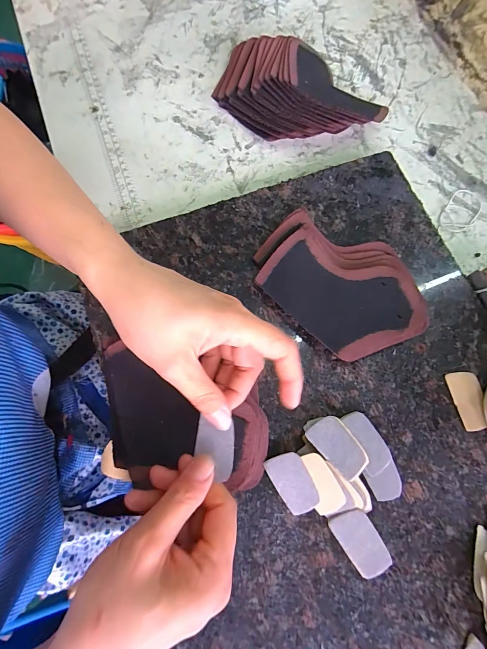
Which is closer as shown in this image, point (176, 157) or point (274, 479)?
point (274, 479)

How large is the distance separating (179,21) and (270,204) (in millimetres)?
318

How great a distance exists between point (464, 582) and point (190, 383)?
26.6 cm

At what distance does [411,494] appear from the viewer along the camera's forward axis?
0.26 meters

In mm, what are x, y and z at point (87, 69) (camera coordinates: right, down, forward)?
(-199, -325, 396)

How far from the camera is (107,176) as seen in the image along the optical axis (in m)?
0.36

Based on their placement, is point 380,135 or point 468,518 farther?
point 380,135

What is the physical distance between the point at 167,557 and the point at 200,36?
22.41 inches

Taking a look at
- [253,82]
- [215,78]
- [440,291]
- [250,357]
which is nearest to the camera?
[250,357]

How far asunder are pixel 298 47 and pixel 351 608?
571mm

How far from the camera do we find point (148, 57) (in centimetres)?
40.3

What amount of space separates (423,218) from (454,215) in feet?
0.19

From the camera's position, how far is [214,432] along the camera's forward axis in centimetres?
22.7

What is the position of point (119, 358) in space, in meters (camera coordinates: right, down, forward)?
(-0.104, 0.028, 0.260)

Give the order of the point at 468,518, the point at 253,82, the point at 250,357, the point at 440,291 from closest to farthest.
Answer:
1. the point at 250,357
2. the point at 468,518
3. the point at 440,291
4. the point at 253,82

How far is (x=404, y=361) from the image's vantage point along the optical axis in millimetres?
286

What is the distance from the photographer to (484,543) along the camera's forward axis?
0.24m

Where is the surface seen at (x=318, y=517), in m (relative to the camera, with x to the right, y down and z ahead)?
(0.061, 0.157, 0.253)

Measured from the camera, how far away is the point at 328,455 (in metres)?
0.25

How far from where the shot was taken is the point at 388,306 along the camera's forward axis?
11.12 inches

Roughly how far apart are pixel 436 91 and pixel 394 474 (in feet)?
1.49

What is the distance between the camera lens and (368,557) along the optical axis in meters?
0.24

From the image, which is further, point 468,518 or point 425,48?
point 425,48
